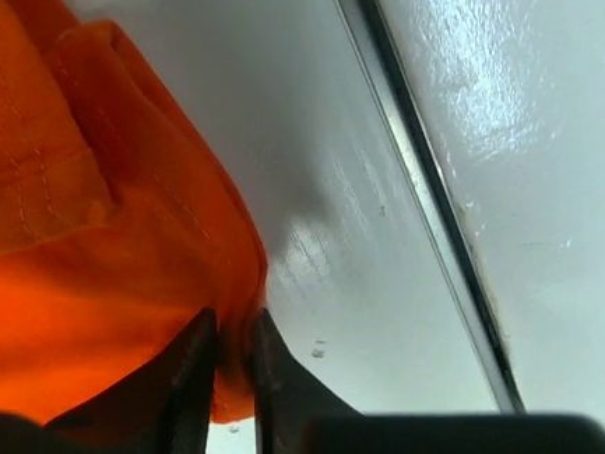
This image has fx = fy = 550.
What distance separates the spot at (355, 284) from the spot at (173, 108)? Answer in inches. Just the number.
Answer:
2.8
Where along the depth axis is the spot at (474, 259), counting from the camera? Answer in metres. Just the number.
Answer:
0.160
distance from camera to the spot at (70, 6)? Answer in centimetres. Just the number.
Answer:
12.0
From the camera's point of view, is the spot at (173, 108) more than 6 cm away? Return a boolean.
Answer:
true
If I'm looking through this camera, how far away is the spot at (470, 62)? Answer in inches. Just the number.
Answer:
5.2
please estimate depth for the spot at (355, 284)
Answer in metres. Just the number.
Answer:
0.162
